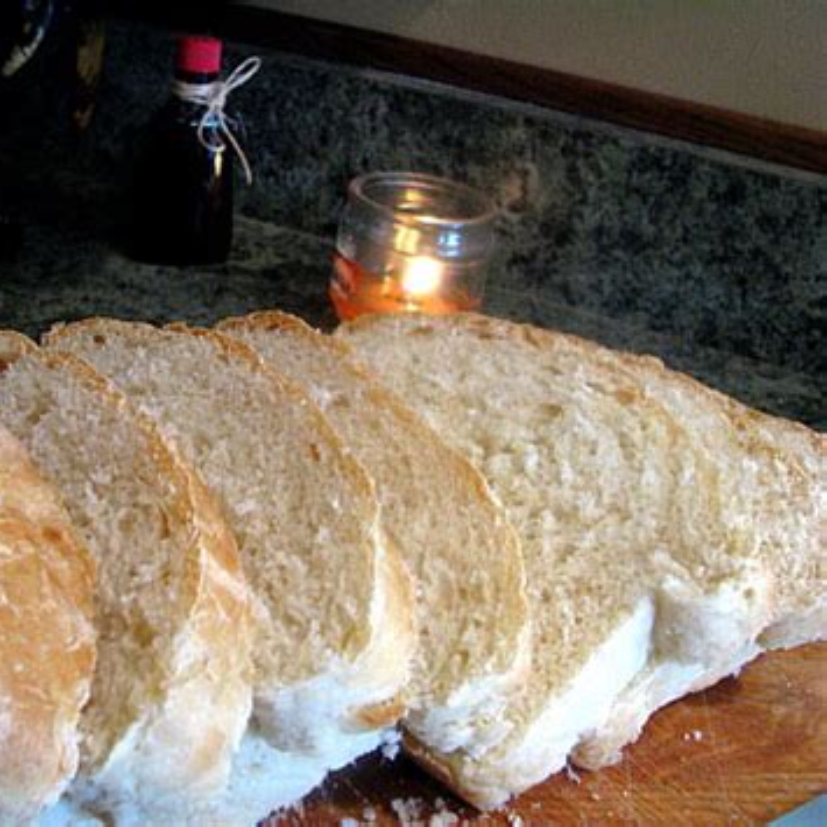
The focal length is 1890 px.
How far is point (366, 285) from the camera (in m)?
0.900
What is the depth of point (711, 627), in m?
0.690
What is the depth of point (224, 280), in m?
0.954
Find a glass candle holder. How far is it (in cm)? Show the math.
Location: (411, 245)
Endpoints: (334, 269), (492, 222)
Size in pixels = √((492 - 334)² + (269 - 222)²) = 165 px
Actual size ≈ 7.8 cm
Depth = focal length × actual size / size in pixels = 1890 × 7.8 / 165 = 89.3 cm
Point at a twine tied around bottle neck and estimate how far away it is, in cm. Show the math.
Location: (217, 110)
Endpoints: (220, 82), (245, 180)
Size in pixels = √((245 - 220)² + (180 - 82)²) = 101 px
Actual size ≈ 5.0 cm
Depth = focal length × actual size / size in pixels = 1890 × 5.0 / 101 = 93.6 cm
